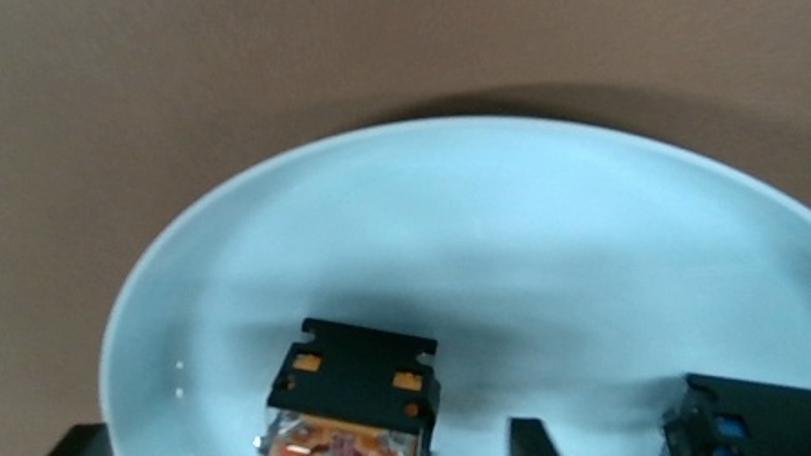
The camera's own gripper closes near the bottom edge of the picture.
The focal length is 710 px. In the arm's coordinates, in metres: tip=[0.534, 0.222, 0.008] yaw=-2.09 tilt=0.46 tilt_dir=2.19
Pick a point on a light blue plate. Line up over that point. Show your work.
Light blue plate: at (580, 264)
Where the gripper would land: (314, 439)
Gap right in the picture ≈ 0.055 m
Gap up in the picture ≈ 0.047 m
Picture right, in the arm's axes = (cos(yaw), sin(yaw)) = (cos(-2.09), sin(-2.09)) = (-0.496, -0.868)
Picture up, in the arm's axes = (-sin(yaw), cos(yaw)) = (0.868, -0.496)
Move = gap right × picture right + gap up × picture up = 0.055 × (-0.496, -0.868) + 0.047 × (0.868, -0.496) = (0.014, -0.071) m
New position = tip + move = (0.534, 0.222) + (0.014, -0.071) = (0.548, 0.151) m
Length of the move = √(0.014² + (-0.071)²) = 0.072 m
Lined up before moving (within 0.02 m)? 0.072 ≥ 0.02, so no
